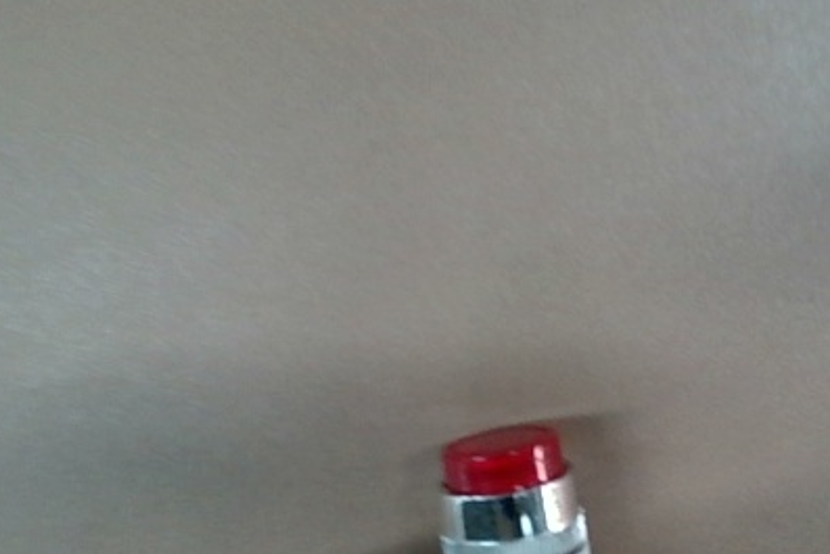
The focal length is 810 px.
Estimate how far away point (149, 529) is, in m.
0.18
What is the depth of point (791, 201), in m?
0.16
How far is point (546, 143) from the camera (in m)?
0.16
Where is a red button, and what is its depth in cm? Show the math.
Location: (498, 463)
Endpoints: (444, 475), (562, 446)
Size in pixels = sqrt((562 - 444)**2 + (475 - 446)**2) = 122 px
Actual size ~ 2.4 cm
Depth = focal length * actual size / size in pixels = 810 * 2.4 / 122 = 15.9 cm
